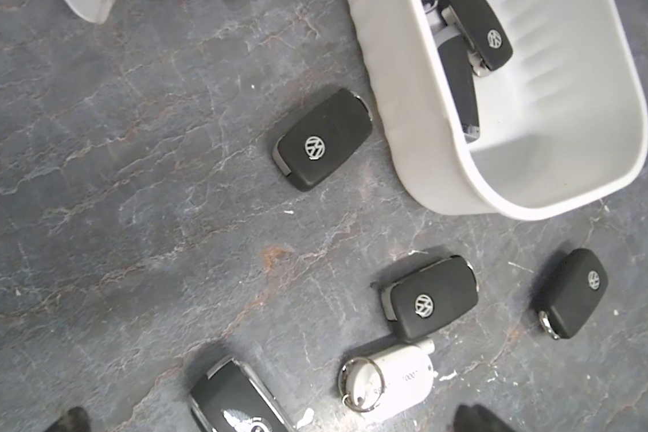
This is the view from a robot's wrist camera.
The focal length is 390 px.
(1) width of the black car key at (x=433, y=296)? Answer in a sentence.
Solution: In reality, the black car key at (x=433, y=296) is 3.4 centimeters wide.
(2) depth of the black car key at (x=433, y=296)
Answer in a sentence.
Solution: The black car key at (x=433, y=296) appears at a camera distance of 22.6 centimeters.
